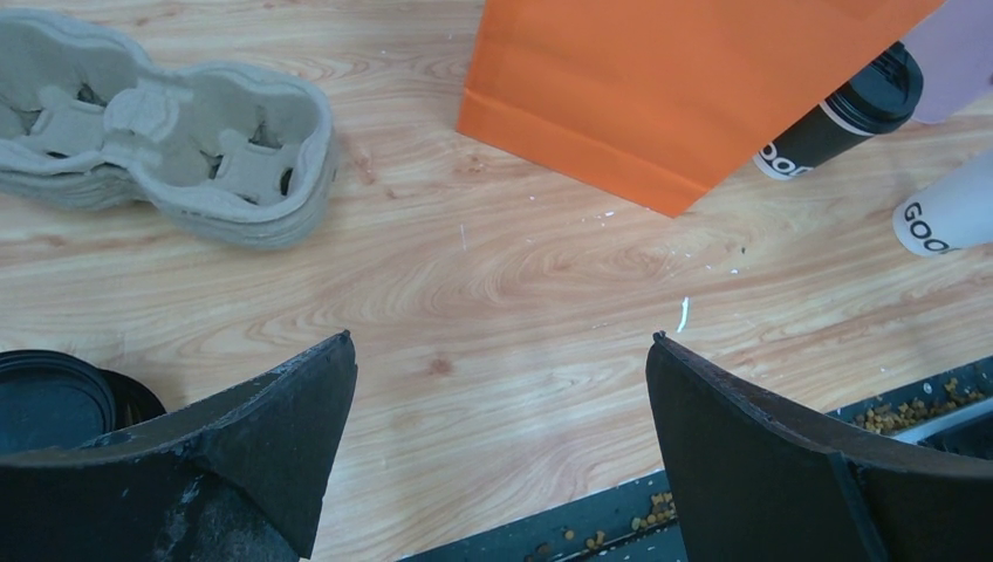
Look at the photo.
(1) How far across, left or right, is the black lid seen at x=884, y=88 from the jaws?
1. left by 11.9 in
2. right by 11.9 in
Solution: 2
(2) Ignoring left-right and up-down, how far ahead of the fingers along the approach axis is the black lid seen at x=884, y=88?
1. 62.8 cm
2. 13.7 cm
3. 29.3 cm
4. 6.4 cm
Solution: 3
